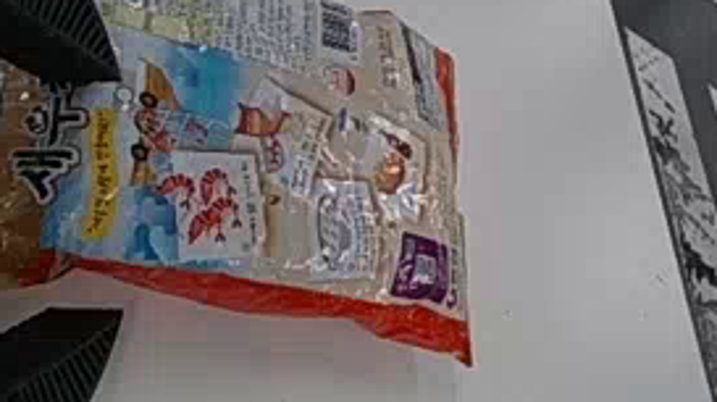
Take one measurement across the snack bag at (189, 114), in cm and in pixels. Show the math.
Actual size ≈ 18.7 cm
Edge pixels: (1, 92), (454, 147)
Apparent size = √((454 - 1)² + (147 - 92)²) = 456 px
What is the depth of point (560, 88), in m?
0.450
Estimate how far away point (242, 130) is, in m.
0.205
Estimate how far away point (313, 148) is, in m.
0.219
